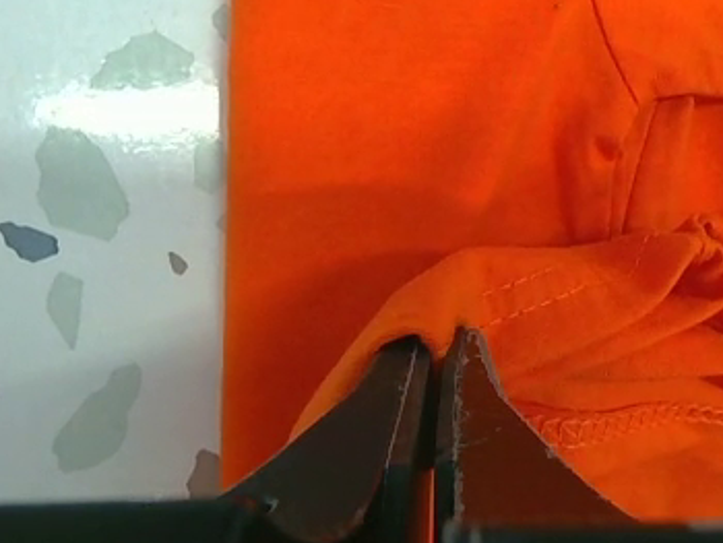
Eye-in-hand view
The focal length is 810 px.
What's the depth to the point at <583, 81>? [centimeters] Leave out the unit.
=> 19.9
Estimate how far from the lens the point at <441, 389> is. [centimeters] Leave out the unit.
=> 11.1
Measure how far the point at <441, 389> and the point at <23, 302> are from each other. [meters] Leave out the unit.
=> 0.099
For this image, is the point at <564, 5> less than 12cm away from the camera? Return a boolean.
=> False
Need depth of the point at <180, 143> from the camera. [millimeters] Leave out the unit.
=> 178
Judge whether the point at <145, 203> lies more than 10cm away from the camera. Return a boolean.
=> True
